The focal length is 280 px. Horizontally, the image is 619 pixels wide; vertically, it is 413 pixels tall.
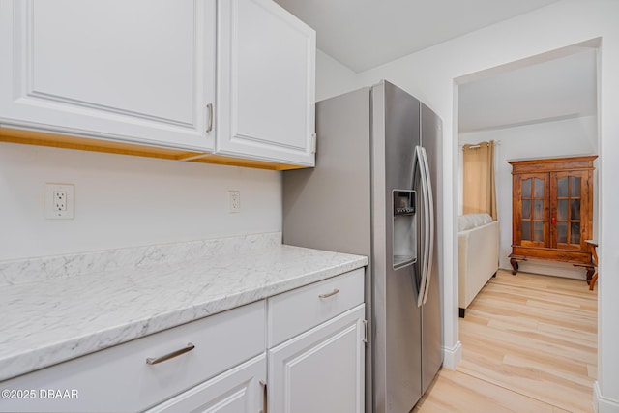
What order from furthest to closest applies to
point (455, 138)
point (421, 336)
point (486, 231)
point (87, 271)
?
point (486, 231) → point (455, 138) → point (421, 336) → point (87, 271)

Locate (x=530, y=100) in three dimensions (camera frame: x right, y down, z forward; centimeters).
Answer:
(279, -134, 356)

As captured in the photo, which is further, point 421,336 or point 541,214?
point 541,214

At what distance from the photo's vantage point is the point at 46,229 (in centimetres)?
102

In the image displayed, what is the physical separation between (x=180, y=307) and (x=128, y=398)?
0.69 feet

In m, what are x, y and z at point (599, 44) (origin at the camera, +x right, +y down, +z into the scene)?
(1.62, -0.90, 1.57)

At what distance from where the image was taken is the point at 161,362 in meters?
0.68

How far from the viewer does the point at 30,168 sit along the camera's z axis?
100cm

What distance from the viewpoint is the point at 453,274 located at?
6.84ft

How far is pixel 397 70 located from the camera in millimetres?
2373

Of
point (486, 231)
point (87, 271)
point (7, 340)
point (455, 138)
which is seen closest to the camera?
point (7, 340)

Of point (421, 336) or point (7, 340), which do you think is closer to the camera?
point (7, 340)

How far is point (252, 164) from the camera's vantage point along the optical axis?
5.22ft

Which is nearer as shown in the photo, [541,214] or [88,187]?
[88,187]

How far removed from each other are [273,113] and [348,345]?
1125mm

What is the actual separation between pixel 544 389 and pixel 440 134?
1805 mm

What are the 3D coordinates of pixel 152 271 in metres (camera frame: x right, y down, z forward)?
(-0.64, 0.26, 1.14)

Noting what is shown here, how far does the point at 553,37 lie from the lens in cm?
168

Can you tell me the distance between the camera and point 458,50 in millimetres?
2037

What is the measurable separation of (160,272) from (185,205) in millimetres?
378

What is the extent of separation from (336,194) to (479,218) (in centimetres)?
320

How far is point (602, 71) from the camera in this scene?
153 centimetres

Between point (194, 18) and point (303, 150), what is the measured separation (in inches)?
28.5
